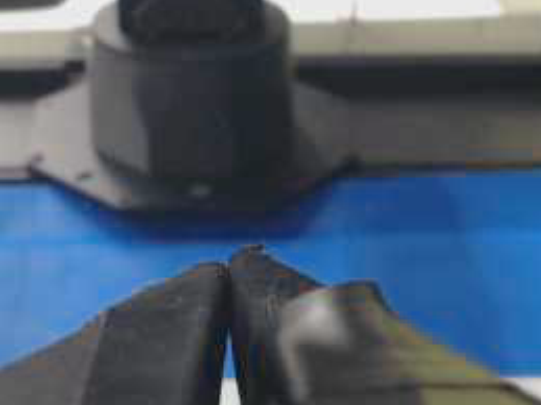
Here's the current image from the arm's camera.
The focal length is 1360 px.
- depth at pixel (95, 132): 81.0 cm
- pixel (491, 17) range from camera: 112.6 cm
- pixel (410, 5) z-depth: 114.4 cm
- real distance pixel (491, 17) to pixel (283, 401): 104.9 cm
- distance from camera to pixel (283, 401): 10.5 cm
